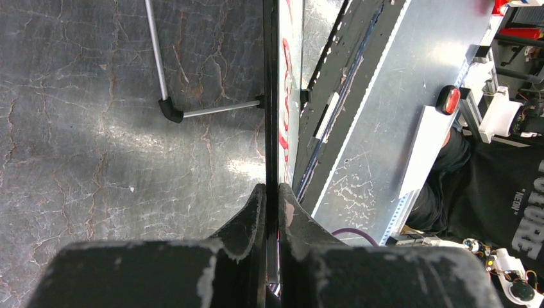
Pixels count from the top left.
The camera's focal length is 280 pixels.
Question: What is the distance between pixel (259,232) and pixel (275,104), measured point to point? (in cm) A rough figure will do. Answer in a sentence.
Answer: Measured in 3D, the distance from pixel (259,232) to pixel (275,104) is 5 cm.

Question: Find the real distance, not the image one, between pixel (155,234) and pixel (65,53). (in cm) A rough figure will do. Answer in a sentence.
Answer: Between pixel (155,234) and pixel (65,53), the distance is 18 cm.

Question: Measure how far pixel (45,117) and pixel (153,213) are from each other. (in cm) A rough figure will do. Answer in a sentence.
Answer: The estimated distance from pixel (153,213) to pixel (45,117) is 12 cm.

